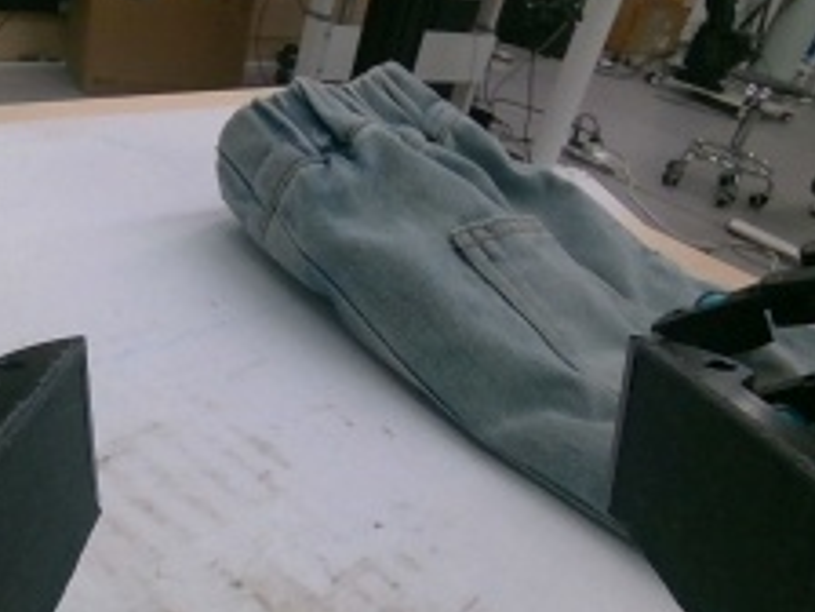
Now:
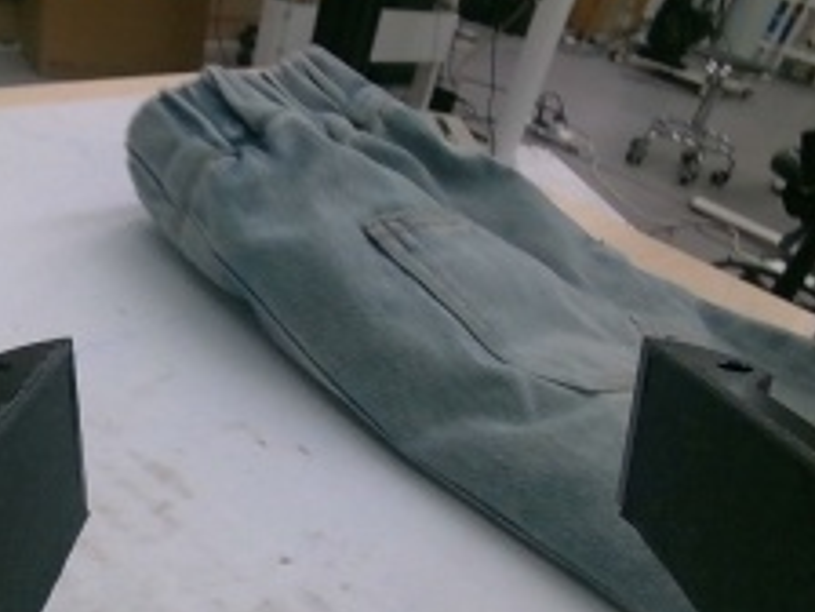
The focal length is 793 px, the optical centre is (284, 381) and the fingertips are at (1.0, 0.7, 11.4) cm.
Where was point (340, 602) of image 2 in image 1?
[430, 563]
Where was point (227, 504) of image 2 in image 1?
[322, 475]
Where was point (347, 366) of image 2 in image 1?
[429, 358]
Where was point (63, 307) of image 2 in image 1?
[159, 298]
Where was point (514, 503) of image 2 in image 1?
[583, 483]
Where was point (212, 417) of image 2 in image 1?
[303, 399]
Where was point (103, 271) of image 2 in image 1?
[194, 267]
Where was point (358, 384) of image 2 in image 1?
[437, 375]
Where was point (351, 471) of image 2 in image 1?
[432, 451]
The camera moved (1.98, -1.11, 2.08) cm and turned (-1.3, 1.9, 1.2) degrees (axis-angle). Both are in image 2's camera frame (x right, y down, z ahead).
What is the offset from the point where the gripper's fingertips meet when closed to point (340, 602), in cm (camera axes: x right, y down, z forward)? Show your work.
Same point in image 1: (430, 563)
Lens distortion: small
With the camera's turn undone = (430, 563) rotated by (1.3, -1.9, -1.2) degrees = (406, 540)
Parallax in x = 406 - 340 = 66 px
Pixels from centre = 406 - 284 = 122 px
Depth = (focal length · move right - pixels from centre · move ahead) / parallax = (793 · 1.98 - 122 · 2.08) / 66 = (1570.14 - 253.76) / 66 = 1316.38 / 66 = 19.9 cm
Right of the camera = (x - centre x) · depth / focal length = (340 - 284) · 19.9 / 793 = 1.4 cm
Down from the camera = (y - centre y) · depth / focal length = (602 - 381) · 19.9 / 793 = 5.5 cm
From the fingertips = (right, down, depth) - fingertips = (1.4, 5.5, 19.9) - (1.0, 0.7, 11.4) = (0.4, 4.8, 8.5) cm
Would closing now pinch that exact spot? no
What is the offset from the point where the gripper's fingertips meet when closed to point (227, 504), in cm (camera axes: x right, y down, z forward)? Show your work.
Same point in image 1: (322, 475)
Lens distortion: small
With the camera's turn undone = (322, 475) rotated by (1.3, -1.9, -1.2) degrees = (297, 456)
Parallax in x = 297 - 227 = 70 px
Pixels from centre = 297 - 284 = 13 px
Depth = (focal length · move right - pixels from centre · move ahead) / parallax = (793 · 1.98 - 13 · 2.08) / 70 = (1570.14 - 27.04) / 70 = 1543.1 / 70 = 22.0 cm
Right of the camera = (x - centre x) · depth / focal length = (227 - 284) · 22.0 / 793 = -1.6 cm
Down from the camera = (y - centre y) · depth / focal length = (504 - 381) · 22.0 / 793 = 3.4 cm
From the fingertips = (right, down, depth) - fingertips = (-1.6, 3.4, 22.0) - (1.0, 0.7, 11.4) = (-2.6, 2.7, 10.6) cm
Would closing now pinch that exact spot? no
